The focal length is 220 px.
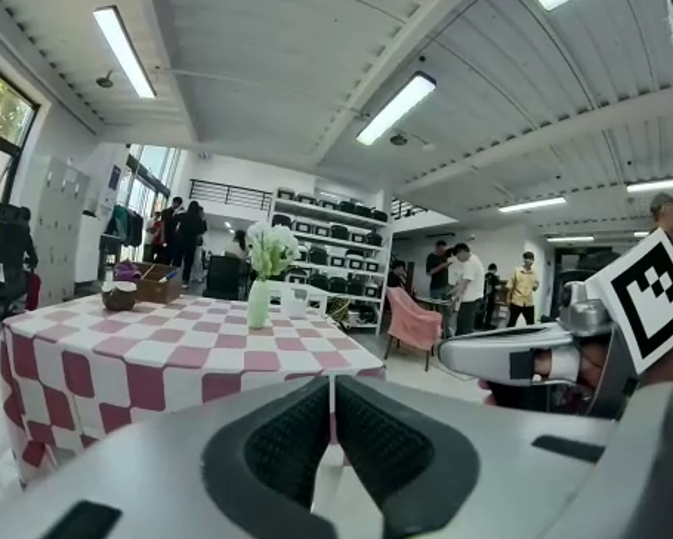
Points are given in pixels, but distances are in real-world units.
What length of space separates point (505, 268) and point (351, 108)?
4.95 metres

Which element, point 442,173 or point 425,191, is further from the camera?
point 425,191

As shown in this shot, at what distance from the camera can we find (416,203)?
174.98 inches

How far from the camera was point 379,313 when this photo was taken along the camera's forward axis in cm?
364.4

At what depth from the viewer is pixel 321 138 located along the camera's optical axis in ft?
9.97

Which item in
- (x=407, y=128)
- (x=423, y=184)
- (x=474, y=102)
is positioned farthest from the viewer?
(x=423, y=184)

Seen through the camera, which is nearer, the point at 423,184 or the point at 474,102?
the point at 474,102

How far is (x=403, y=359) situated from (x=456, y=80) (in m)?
3.08

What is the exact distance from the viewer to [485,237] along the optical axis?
5037 millimetres

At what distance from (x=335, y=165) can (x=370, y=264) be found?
1.85 meters

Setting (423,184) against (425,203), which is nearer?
(423,184)

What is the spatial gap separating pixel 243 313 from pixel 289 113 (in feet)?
9.31

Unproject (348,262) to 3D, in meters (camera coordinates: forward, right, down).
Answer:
(3.467, 0.185, -0.104)

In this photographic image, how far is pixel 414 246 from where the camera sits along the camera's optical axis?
5645 mm

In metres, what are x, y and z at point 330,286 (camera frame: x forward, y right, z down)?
(3.419, -0.091, 0.263)

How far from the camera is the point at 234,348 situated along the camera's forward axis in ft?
1.32

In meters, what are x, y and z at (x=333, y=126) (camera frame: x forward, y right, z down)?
(2.545, -0.030, -1.814)

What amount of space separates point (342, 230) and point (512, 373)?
3.39 meters

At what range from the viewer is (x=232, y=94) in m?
2.11

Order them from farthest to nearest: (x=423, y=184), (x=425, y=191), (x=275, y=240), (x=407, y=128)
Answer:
(x=425, y=191), (x=423, y=184), (x=407, y=128), (x=275, y=240)

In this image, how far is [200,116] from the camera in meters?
2.50

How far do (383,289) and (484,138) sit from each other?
2.66 metres

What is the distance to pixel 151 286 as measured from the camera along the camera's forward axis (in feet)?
1.91
